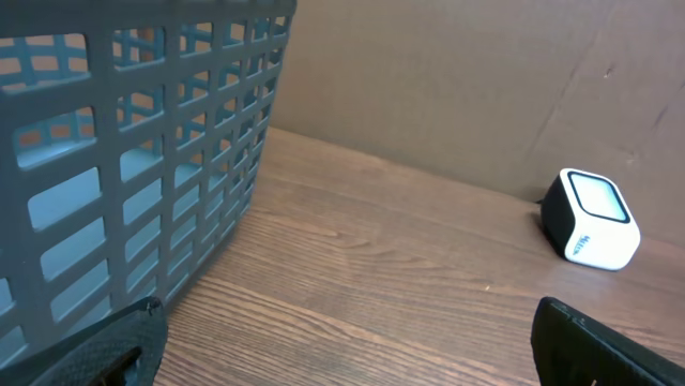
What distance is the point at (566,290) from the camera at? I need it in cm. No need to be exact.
41 cm
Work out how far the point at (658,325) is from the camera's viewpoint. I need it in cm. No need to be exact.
39 cm
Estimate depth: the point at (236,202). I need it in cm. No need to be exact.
30 cm
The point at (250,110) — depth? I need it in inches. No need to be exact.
10 in
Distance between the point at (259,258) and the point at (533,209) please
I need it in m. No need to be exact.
0.47 m
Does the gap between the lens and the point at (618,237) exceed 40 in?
No
